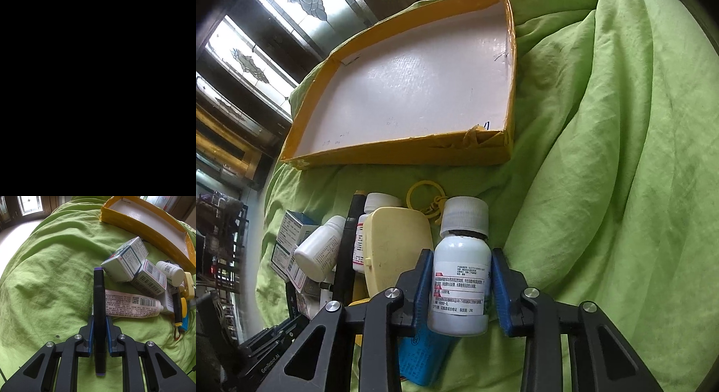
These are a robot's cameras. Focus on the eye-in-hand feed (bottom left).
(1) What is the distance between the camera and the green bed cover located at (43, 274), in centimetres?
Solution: 10.4
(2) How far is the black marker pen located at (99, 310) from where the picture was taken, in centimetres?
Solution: 10.5
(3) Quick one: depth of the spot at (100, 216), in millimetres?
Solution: 162
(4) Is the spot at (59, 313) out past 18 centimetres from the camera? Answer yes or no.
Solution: no
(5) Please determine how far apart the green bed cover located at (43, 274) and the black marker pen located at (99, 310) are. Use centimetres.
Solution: 8.4
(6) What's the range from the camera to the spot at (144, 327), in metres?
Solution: 0.114
